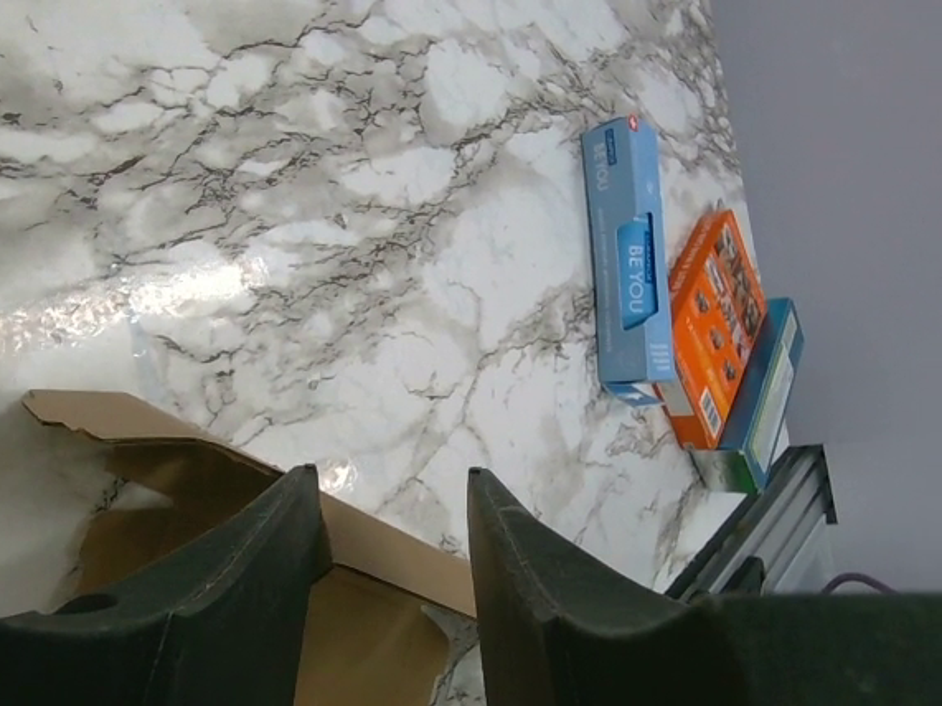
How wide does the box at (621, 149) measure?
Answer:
5 cm
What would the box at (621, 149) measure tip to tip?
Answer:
17 cm
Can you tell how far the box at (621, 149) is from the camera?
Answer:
38 cm
